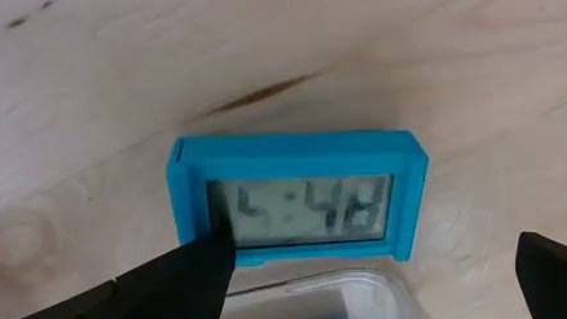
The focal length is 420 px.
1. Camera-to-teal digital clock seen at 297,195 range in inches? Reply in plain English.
Estimated at 4.2 inches.
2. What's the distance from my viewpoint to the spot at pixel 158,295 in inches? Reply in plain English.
Around 2.9 inches.
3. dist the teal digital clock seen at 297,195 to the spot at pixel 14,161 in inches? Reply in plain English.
Somewhere around 2.8 inches.
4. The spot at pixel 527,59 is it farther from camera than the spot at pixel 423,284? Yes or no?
no
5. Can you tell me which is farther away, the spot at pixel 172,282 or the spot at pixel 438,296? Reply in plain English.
I think the spot at pixel 438,296.
